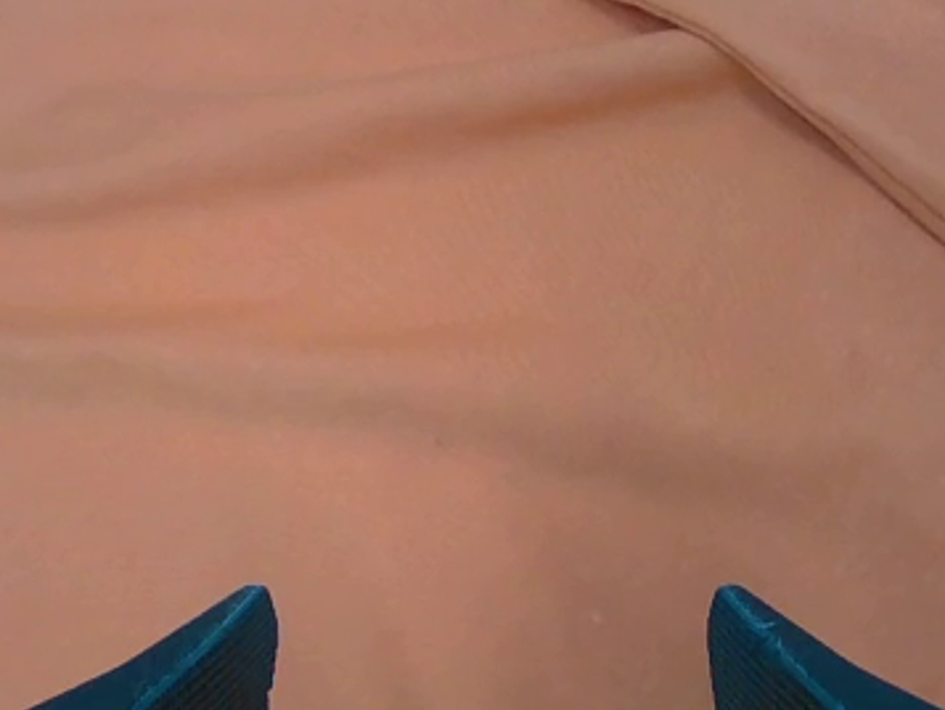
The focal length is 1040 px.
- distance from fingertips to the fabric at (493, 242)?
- Roughly 13.3cm.
